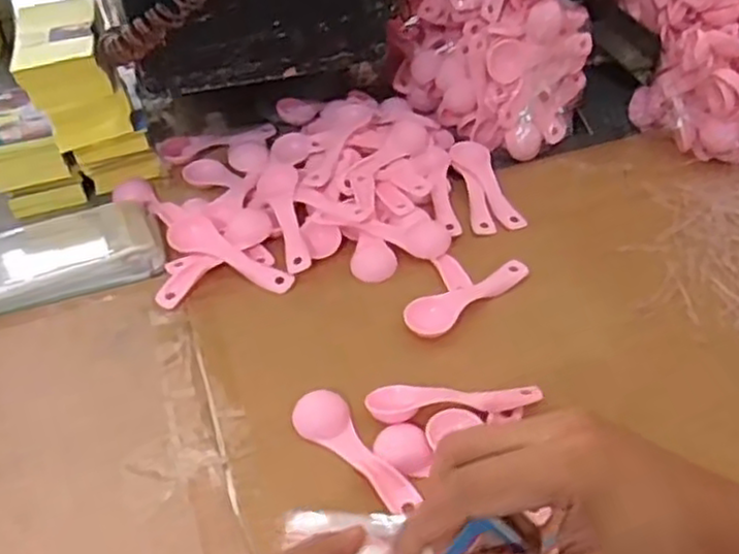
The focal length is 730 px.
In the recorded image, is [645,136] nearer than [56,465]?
No

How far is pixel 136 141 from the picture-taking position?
0.648m

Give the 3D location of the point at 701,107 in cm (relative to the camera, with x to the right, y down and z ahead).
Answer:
(30.1, -15.3, 65.3)

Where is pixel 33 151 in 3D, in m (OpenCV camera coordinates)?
(-0.284, -0.107, 0.641)

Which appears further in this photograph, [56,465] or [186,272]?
[186,272]

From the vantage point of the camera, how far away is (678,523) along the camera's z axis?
25.2 centimetres

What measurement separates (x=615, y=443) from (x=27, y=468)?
364mm

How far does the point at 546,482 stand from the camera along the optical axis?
0.863 ft

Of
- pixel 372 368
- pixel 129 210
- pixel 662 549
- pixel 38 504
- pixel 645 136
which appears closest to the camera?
pixel 662 549

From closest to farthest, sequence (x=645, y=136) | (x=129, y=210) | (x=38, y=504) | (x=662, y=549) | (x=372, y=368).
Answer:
(x=662, y=549) < (x=38, y=504) < (x=372, y=368) < (x=129, y=210) < (x=645, y=136)

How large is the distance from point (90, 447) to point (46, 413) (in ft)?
0.156

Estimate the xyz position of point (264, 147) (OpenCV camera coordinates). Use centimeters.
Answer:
(-9.3, -11.7, 67.0)

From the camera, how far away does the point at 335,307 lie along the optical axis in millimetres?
555

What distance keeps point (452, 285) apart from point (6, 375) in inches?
12.75

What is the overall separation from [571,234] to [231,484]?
0.333m

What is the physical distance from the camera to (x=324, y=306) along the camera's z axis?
557mm

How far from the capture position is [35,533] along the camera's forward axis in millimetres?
432

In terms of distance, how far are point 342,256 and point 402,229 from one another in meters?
0.053

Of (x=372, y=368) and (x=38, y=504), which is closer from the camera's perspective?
(x=38, y=504)

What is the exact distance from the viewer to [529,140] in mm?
679

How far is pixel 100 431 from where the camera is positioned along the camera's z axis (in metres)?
0.481

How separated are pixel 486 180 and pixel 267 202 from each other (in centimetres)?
19.3

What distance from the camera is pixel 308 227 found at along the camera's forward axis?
1.984ft
